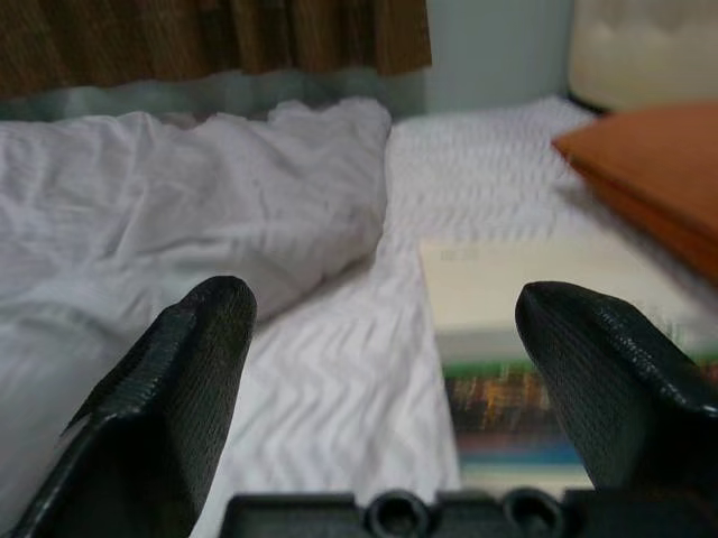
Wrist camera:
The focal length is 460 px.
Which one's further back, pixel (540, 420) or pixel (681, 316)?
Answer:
pixel (681, 316)
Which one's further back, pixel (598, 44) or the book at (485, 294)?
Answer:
pixel (598, 44)
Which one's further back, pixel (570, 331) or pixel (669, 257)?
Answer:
pixel (669, 257)
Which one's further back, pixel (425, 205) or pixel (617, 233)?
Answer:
pixel (425, 205)
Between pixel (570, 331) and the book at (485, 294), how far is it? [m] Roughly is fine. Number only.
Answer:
0.32
